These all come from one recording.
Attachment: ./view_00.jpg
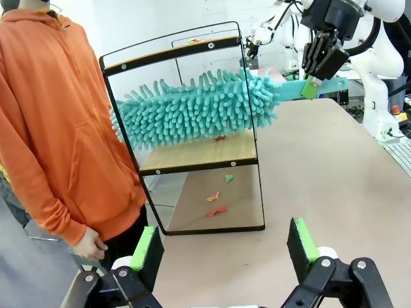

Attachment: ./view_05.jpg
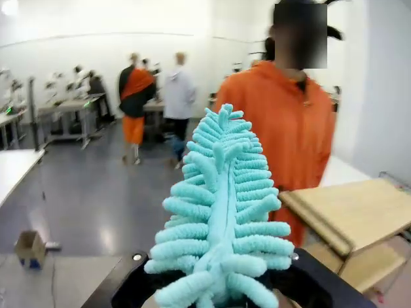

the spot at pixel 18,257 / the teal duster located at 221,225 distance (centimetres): 205.6
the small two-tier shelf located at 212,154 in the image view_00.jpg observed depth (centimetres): 39.2
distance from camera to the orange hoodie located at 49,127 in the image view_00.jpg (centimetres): 48.4
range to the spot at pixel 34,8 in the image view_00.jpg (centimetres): 41.2
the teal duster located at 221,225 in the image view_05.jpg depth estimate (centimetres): 10.8
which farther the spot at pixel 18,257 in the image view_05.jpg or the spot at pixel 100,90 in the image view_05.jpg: spot at pixel 100,90 in the image view_05.jpg
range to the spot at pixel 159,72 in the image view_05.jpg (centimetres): 462.8
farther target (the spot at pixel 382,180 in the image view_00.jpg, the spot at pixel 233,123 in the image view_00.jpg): spot at pixel 382,180 in the image view_00.jpg
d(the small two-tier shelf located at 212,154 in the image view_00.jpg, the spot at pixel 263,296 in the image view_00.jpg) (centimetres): 24.2
